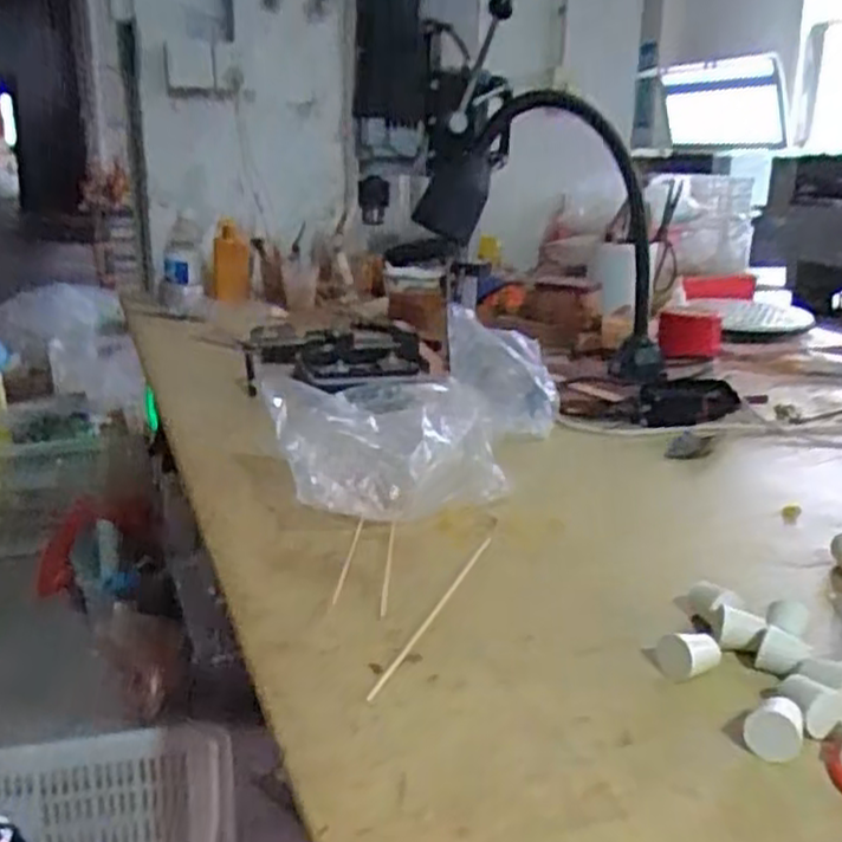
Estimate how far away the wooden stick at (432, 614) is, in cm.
64.0
